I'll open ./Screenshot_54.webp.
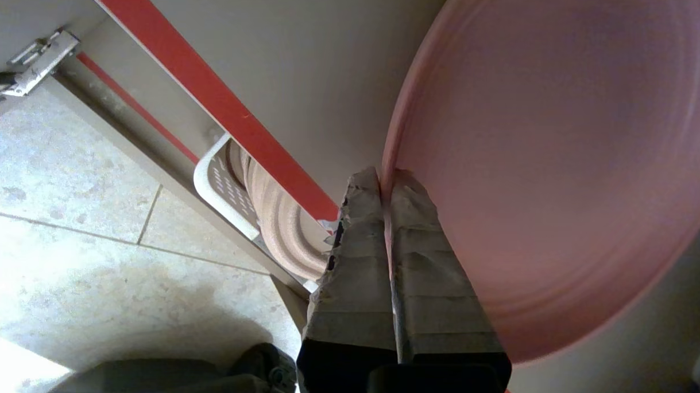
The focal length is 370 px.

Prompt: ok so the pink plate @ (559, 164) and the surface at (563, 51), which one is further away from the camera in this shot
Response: pink plate @ (559, 164)

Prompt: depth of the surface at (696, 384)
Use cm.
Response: 37.5

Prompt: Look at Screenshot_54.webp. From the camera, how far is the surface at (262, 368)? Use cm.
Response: 61.6

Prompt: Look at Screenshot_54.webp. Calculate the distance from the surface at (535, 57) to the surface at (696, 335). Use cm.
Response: 37.6

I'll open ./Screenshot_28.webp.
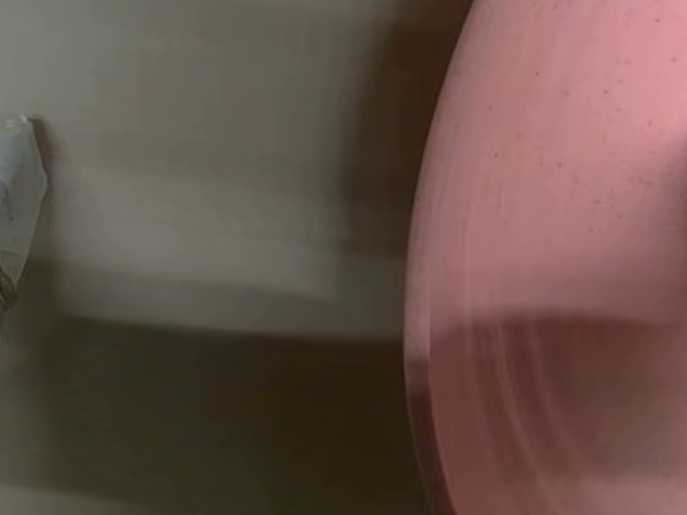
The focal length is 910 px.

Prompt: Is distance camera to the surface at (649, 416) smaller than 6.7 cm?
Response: No.

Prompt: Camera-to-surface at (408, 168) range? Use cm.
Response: 13.3

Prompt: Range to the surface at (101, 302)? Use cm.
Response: 13.6

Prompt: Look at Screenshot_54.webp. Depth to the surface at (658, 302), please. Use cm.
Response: 31.9

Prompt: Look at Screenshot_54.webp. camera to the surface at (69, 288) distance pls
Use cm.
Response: 53.8

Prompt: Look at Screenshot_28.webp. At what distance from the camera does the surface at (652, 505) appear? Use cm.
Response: 14.8

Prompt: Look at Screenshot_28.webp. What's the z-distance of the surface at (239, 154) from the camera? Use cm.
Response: 12.9

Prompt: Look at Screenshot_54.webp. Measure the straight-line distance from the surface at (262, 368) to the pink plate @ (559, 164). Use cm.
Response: 57.9

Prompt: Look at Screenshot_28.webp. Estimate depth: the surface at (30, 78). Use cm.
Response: 12.0

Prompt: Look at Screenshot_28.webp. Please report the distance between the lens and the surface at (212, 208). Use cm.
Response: 13.1

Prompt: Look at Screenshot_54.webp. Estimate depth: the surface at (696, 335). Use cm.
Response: 35.7

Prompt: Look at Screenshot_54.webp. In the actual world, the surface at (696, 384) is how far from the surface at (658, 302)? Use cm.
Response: 14.5

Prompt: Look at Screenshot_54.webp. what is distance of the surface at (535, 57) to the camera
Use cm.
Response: 17.1

